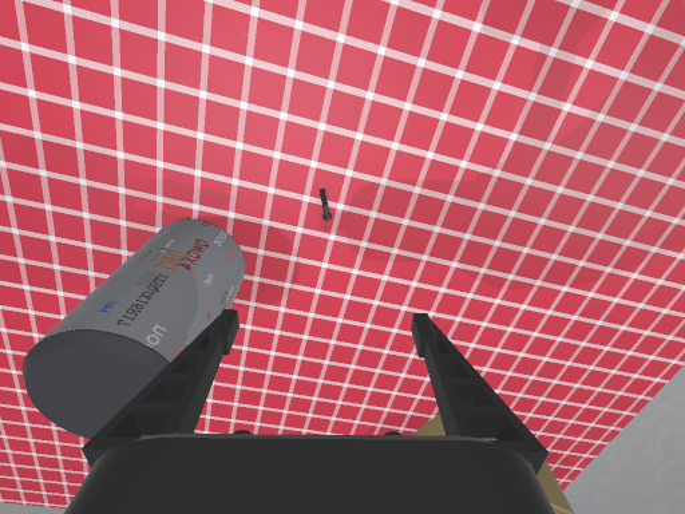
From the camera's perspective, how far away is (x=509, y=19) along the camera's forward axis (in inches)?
7.40

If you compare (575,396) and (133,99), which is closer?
(133,99)

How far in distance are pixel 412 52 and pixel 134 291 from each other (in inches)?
7.48

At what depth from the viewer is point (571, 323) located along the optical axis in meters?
0.289

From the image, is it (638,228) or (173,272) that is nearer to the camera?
(173,272)

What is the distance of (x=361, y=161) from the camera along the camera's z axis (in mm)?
222

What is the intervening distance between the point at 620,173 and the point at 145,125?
0.998 ft

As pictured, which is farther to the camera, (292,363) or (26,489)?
(26,489)

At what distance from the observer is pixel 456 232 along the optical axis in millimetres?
247

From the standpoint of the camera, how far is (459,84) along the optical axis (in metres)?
0.202

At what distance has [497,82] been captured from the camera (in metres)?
0.202

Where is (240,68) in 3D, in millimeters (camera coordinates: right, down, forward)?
(-58, -106, 196)

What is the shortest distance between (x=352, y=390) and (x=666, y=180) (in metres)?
0.285

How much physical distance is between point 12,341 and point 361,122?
327 mm

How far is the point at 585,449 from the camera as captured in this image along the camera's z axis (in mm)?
371

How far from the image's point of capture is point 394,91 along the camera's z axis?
203 millimetres

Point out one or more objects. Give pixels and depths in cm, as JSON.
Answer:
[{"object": "can", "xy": [133, 325], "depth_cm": 14.0}, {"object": "bolt", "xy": [325, 208], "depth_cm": 23.0}]

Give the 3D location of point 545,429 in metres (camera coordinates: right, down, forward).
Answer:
(0.207, 0.175, 0.353)
